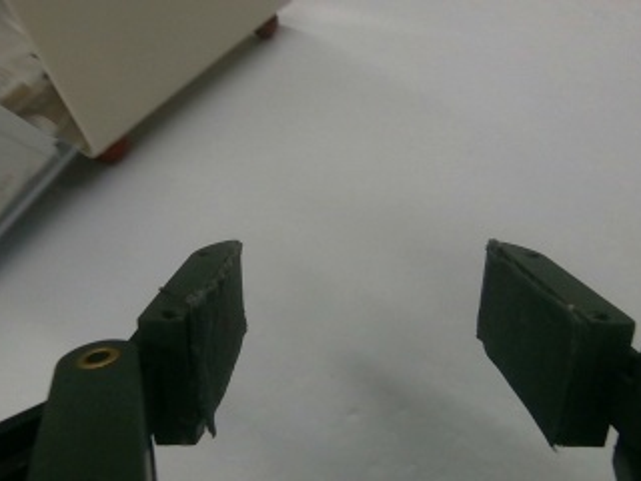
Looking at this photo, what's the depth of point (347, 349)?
approx. 14.3 cm
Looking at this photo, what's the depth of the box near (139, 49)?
approx. 17.3 cm
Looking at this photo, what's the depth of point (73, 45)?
approx. 14.9 cm
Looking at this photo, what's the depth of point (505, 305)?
approx. 8.7 cm
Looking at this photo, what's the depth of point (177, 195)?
approx. 18.6 cm
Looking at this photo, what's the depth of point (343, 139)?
approx. 20.4 cm
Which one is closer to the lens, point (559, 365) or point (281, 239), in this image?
point (559, 365)
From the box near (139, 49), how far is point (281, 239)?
approx. 9.5 cm
